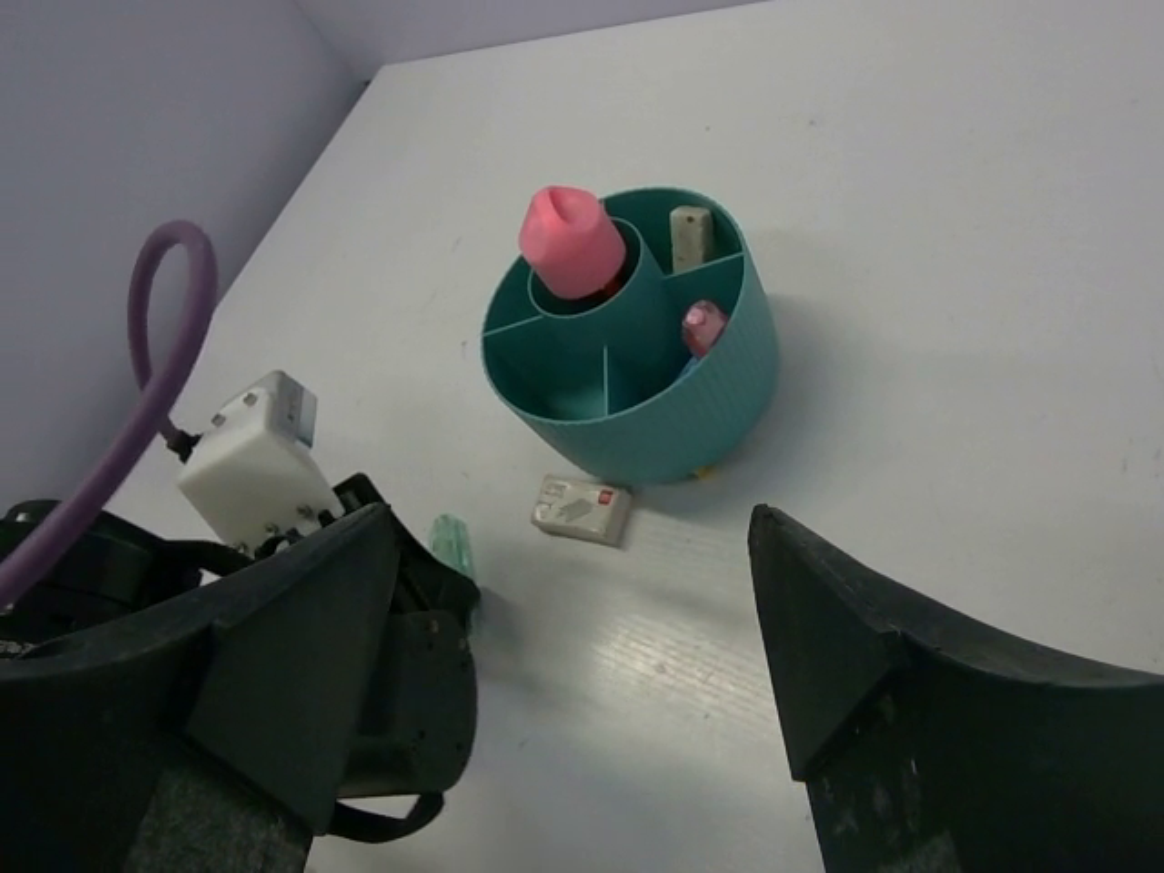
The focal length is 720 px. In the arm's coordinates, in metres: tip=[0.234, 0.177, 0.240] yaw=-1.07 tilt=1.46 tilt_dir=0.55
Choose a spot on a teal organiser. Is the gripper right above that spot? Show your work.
Teal organiser: at (584, 390)
Going straight down, the gripper lands at: (813, 721)
Gap right in the picture ≈ -0.092 m
Gap up in the picture ≈ 0.182 m
Picture right, in the arm's axes = (cos(yaw), sin(yaw)) = (cos(-1.07), sin(-1.07)) = (0.480, -0.877)
Picture up, in the arm's axes = (-sin(yaw), cos(yaw)) = (0.877, 0.480)
Move = gap right × picture right + gap up × picture up = -0.092 × (0.480, -0.877) + 0.182 × (0.877, 0.480) = (0.115, 0.168) m
New position = tip + move = (0.234, 0.177) + (0.115, 0.168) = (0.349, 0.345) m
Distance to move = √(0.115² + 0.168²) = 0.204 m
Lined up (within 0.02 m)? 0.204 ≥ 0.02, so no
